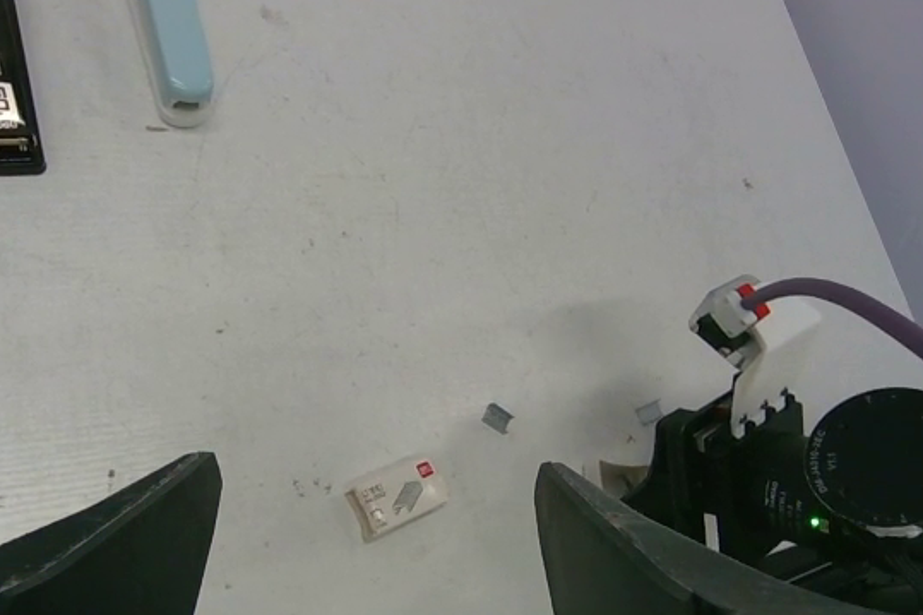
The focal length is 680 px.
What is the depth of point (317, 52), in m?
0.463
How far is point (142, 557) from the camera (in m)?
0.107
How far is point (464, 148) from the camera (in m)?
0.493
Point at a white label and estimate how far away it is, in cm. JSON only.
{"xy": [2, 113], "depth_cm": 33.3}
